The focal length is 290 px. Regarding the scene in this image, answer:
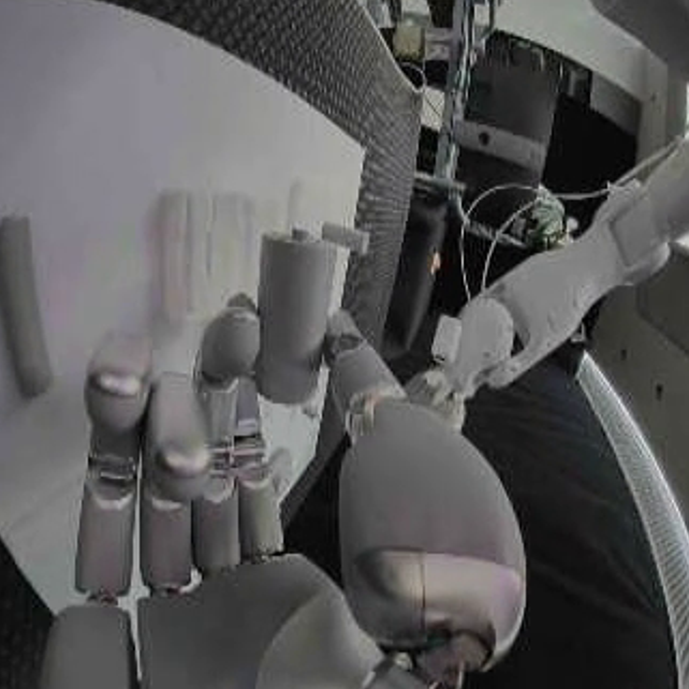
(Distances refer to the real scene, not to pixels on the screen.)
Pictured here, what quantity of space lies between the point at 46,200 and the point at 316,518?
1.040m

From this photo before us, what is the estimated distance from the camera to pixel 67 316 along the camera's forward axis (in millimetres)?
78

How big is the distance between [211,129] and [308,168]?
0.349 feet

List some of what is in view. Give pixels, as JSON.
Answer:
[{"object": "grey rod", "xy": [18, 301]}]

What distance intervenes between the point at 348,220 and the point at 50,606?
0.380 metres

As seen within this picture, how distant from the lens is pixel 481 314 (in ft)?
1.185

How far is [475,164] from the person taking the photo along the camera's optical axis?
1017 mm

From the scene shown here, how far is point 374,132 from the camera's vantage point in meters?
0.353

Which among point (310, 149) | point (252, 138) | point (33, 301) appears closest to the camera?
point (33, 301)

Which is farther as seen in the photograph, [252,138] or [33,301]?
[252,138]

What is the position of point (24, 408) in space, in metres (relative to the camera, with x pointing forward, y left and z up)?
(0.064, 0.121, -0.016)

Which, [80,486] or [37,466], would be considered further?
[80,486]

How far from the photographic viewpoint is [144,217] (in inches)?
4.09

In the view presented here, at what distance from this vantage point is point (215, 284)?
15.7cm

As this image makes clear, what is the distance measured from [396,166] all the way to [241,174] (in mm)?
398

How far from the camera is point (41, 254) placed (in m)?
0.064

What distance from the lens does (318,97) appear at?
218 millimetres

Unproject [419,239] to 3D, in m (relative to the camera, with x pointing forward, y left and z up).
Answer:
(1.378, -0.371, 0.408)
